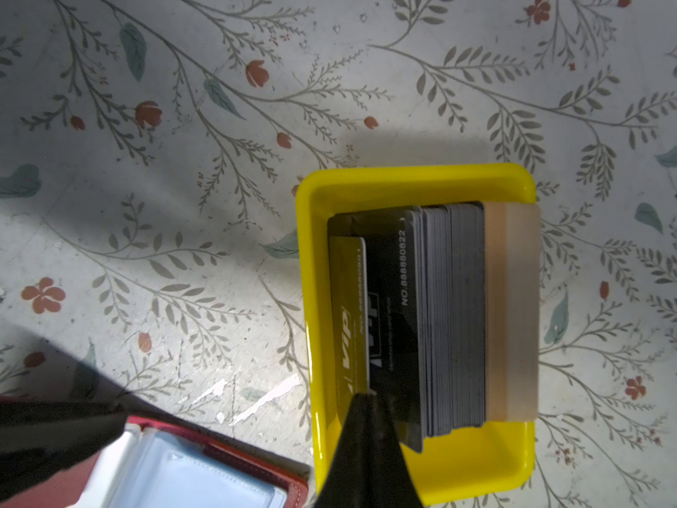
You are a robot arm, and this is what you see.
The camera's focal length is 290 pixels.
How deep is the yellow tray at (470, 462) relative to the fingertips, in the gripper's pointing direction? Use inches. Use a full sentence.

The forward distance from the fingertips along the tool axis to the yellow tray at (470, 462) is 0.6 inches.

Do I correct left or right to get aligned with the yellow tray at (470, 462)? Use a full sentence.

To line up with the yellow tray at (470, 462), the gripper must shift right.

